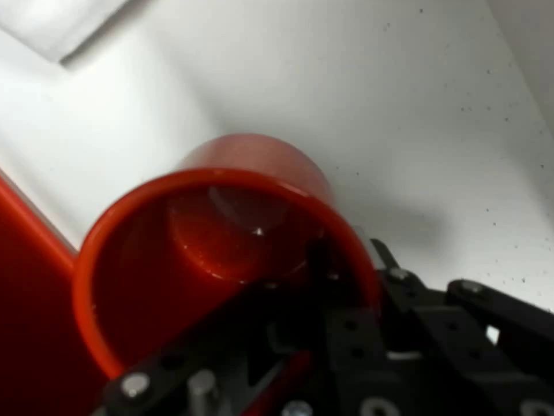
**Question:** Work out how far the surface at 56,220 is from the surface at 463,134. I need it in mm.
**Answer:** 216

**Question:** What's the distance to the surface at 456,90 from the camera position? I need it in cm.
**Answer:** 18.7

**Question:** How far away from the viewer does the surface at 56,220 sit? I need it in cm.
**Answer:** 23.6

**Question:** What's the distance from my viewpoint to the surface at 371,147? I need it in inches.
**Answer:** 7.9

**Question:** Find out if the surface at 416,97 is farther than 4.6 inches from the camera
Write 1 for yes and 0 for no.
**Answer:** 1

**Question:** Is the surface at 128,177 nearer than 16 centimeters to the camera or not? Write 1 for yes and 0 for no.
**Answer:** 0

